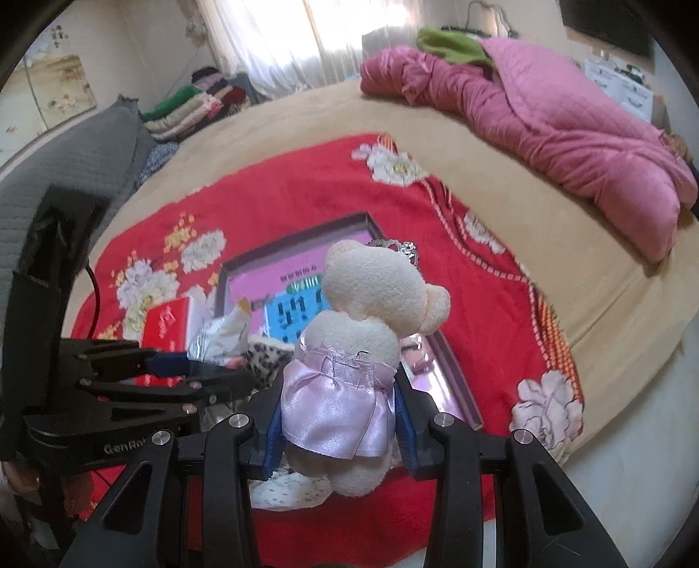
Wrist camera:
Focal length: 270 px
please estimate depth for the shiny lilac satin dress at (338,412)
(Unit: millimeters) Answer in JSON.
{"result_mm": 82}
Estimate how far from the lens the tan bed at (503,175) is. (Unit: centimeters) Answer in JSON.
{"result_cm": 41.6}
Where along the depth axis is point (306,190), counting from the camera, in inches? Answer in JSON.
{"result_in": 18.5}
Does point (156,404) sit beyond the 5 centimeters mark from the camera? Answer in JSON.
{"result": true}
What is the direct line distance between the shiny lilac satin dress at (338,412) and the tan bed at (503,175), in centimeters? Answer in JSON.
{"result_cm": 53.2}
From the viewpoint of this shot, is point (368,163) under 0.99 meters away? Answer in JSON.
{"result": true}
